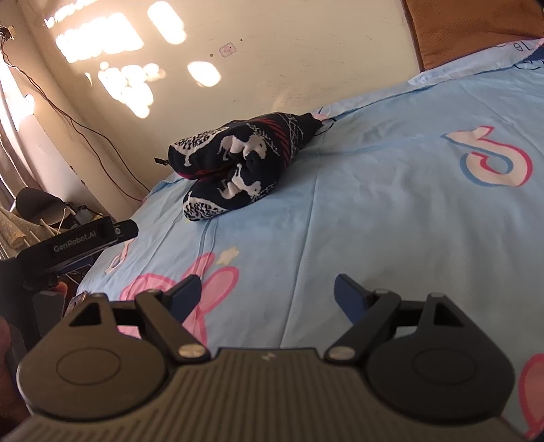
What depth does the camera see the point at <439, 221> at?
The point at <439, 221> sits about 16.2 cm away.
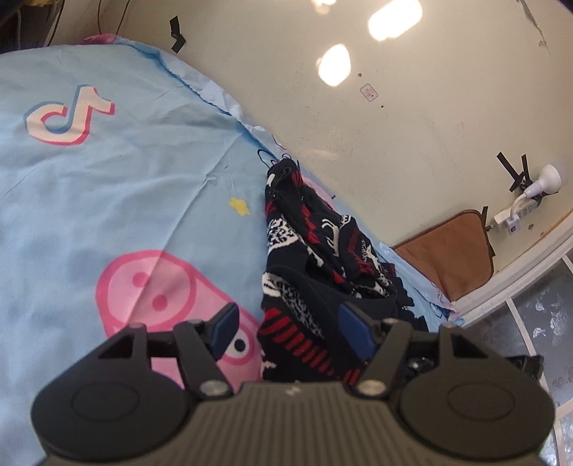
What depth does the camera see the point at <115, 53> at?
The point at <115, 53> sits about 24.9 cm away.
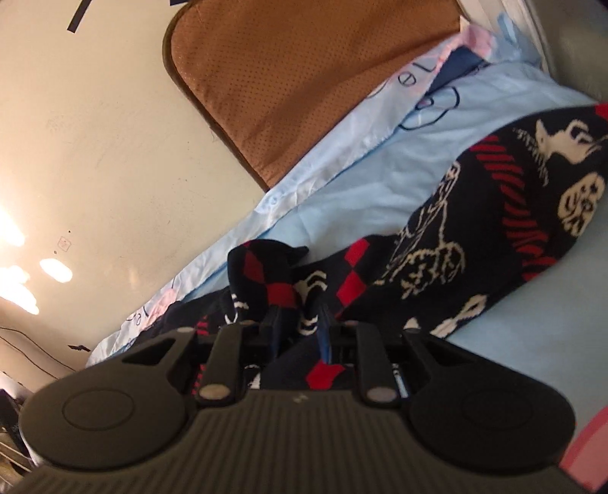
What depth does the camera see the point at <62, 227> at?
The point at <62, 227> sits about 31.0 cm away.
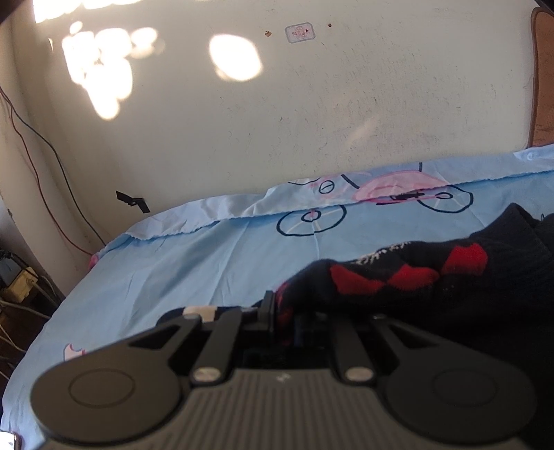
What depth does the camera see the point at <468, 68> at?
The point at <468, 68> sits about 22.1 cm away.
